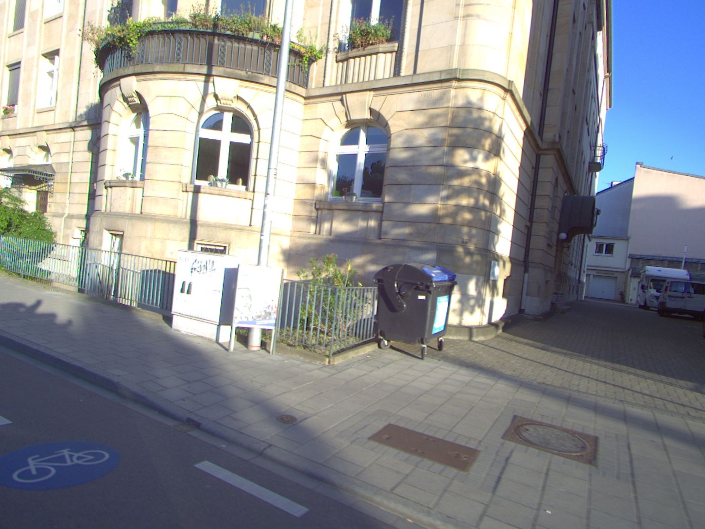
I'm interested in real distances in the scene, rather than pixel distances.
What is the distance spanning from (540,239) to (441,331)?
7498 millimetres

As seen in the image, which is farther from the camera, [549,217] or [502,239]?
[549,217]

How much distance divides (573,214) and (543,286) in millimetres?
4166

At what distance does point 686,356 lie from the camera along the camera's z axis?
9616 mm

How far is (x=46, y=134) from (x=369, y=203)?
52.1ft

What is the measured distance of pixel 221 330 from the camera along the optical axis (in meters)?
6.85

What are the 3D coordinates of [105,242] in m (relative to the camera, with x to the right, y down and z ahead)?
(-6.53, -0.56, 11.33)

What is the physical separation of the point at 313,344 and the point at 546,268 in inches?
387

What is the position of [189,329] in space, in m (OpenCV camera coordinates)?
(-2.73, 1.05, 7.16)

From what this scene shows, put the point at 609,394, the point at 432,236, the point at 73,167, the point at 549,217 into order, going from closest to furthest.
the point at 609,394 < the point at 432,236 < the point at 549,217 < the point at 73,167

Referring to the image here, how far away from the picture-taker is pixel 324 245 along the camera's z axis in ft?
35.0

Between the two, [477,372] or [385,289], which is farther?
[385,289]

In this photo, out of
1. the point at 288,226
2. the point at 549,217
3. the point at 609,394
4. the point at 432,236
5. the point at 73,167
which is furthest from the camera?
the point at 73,167

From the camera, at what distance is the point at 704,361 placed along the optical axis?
928cm

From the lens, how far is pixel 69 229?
16.9 meters

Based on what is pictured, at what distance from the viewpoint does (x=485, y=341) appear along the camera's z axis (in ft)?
29.8

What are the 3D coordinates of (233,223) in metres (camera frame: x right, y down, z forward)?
(-2.93, -0.97, 10.63)

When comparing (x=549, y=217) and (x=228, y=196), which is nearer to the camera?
(x=228, y=196)

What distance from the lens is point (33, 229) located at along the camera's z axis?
15048 mm

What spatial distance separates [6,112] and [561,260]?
26.2 meters

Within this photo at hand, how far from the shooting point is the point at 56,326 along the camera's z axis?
22.2 ft

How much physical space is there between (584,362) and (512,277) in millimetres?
3961

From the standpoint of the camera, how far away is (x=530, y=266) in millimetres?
13440
